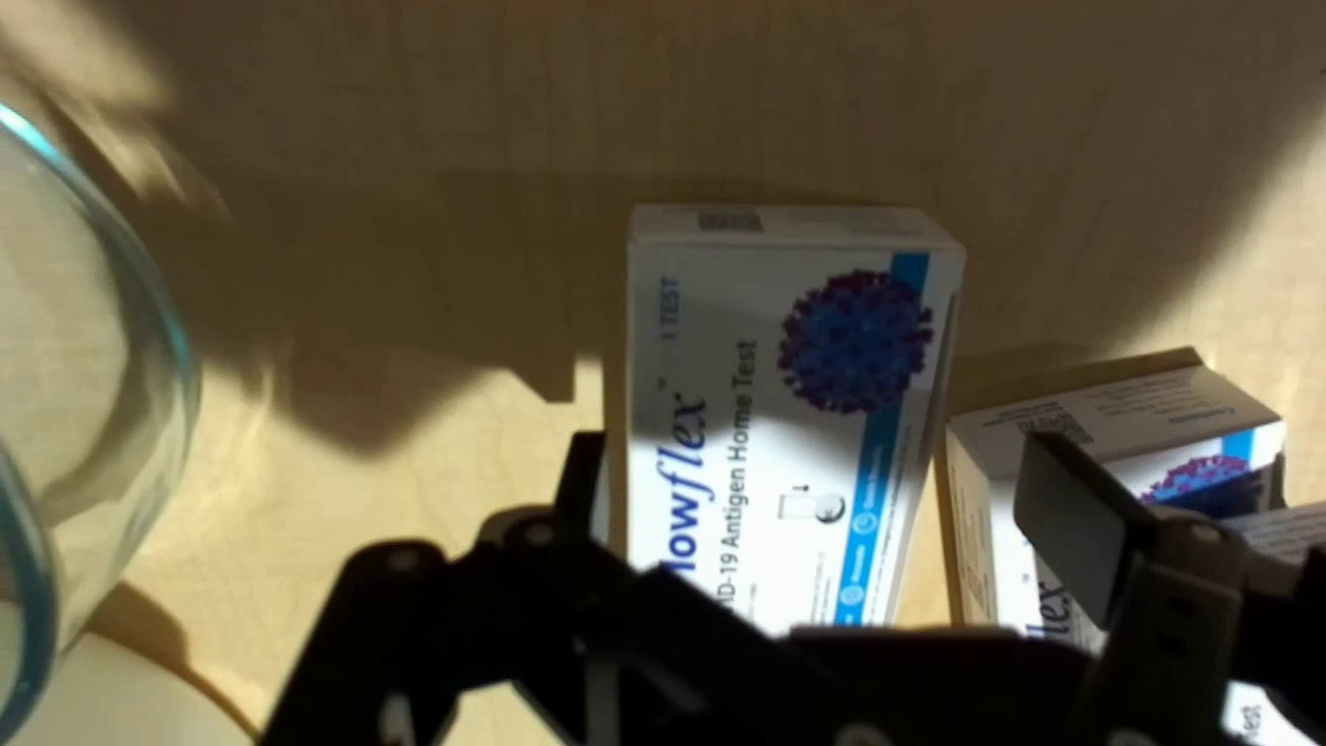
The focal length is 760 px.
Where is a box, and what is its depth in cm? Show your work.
Location: (794, 298)
Edges: (628, 417), (937, 422)
Apparent span = sqrt((937 - 628)^2 + (422 - 417)^2) = 309 px
Actual span ≈ 6.6 cm
Distance = focal length * actual span / apparent span = 760 * 6.6 / 309 = 16.2 cm
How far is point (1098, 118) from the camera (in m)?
0.16
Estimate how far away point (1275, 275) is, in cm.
18.1
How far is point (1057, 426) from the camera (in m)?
0.18
